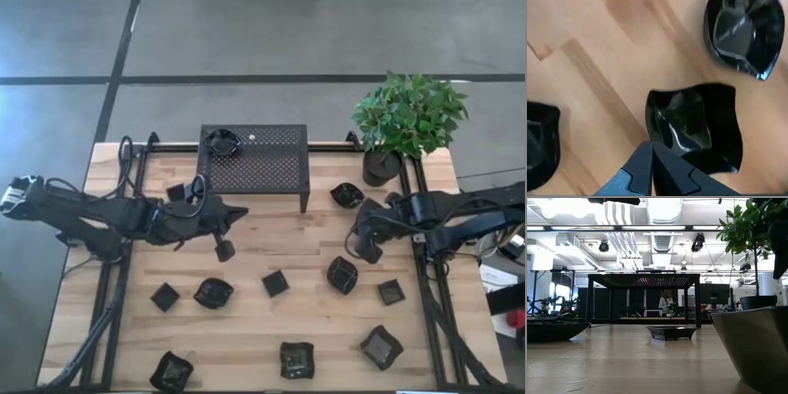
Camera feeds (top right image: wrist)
Q1. left or right of the gripper, the wavy square plate near (696, 127)?
A1. right

Q2. Teleop check — nudging the hand 200 millimetres forward, would it still be short of the wavy square plate near (696, 127)? True or false?
A2. false

